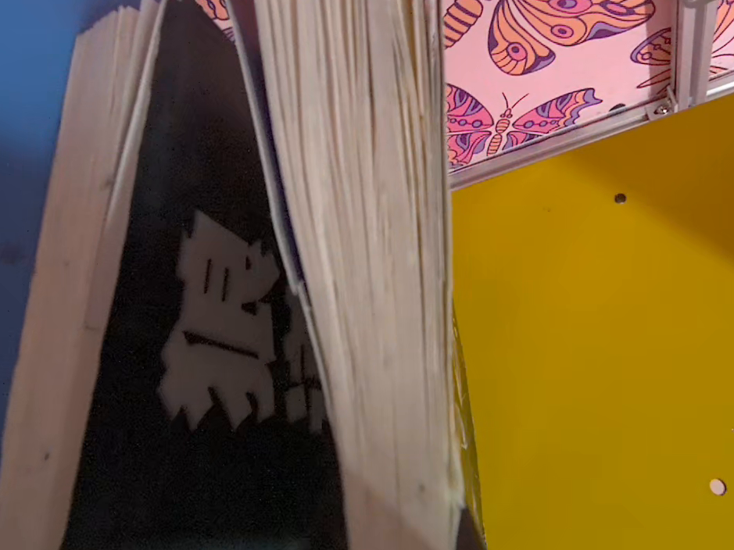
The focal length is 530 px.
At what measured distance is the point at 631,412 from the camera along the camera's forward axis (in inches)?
9.46

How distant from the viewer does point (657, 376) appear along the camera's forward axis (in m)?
0.24

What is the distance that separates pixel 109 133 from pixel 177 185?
18 millimetres

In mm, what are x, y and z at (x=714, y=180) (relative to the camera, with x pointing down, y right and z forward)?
(-44, 172, 248)

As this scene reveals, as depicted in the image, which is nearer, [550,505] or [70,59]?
[70,59]

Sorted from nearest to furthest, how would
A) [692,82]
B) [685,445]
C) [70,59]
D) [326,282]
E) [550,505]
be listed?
[326,282], [70,59], [685,445], [550,505], [692,82]

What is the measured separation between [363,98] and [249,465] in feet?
0.32

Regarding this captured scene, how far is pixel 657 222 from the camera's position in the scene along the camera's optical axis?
25.6 cm

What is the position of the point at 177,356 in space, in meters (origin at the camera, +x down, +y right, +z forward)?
(0.016, -0.042, 0.124)

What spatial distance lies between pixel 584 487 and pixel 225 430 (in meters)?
0.18

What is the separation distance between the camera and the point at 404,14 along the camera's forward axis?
0.285ft

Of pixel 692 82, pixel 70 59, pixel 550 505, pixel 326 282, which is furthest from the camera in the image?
pixel 692 82

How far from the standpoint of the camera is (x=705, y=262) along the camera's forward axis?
9.48 inches

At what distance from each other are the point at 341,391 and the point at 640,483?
0.679ft

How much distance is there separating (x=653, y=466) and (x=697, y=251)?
0.308 feet

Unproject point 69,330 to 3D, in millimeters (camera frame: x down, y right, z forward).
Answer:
(10, -58, 109)

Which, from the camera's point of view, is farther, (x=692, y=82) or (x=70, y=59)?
(x=692, y=82)

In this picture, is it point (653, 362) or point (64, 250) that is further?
point (653, 362)

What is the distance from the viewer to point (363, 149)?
0.264 feet

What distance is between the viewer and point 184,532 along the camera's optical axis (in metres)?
0.12

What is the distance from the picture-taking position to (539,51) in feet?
1.72

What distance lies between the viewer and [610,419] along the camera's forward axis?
244 millimetres

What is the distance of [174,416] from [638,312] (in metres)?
0.21
